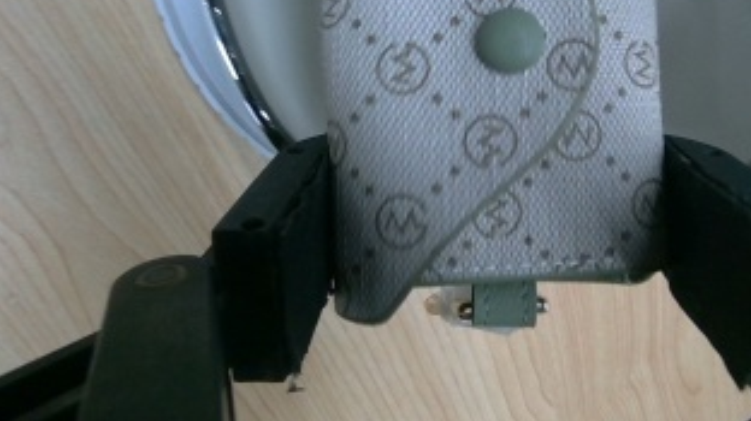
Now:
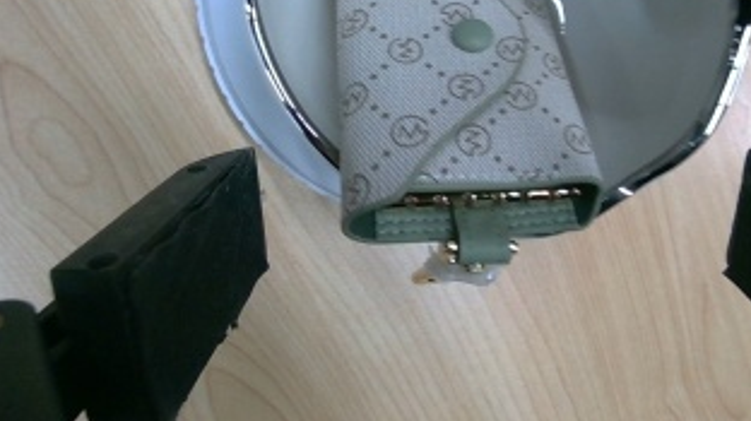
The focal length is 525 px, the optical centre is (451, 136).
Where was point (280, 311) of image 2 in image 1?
hidden
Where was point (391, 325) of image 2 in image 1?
hidden
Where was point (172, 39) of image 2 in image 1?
out of view
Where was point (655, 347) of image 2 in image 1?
[628, 329]
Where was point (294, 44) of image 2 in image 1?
[264, 17]
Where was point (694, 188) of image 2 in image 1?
hidden
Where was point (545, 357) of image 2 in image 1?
[518, 337]
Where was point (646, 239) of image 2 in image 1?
hidden
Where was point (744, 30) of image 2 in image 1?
out of view
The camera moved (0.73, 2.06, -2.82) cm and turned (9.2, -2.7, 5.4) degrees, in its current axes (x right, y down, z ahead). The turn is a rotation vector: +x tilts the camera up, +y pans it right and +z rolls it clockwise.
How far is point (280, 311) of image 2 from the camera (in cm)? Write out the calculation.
Match in image 1: hidden, so can't triangulate
Depth by eye: about 20.2 cm
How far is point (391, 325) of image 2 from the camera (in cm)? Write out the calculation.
Match in image 1: hidden, so can't triangulate
Depth by eye: about 21.9 cm
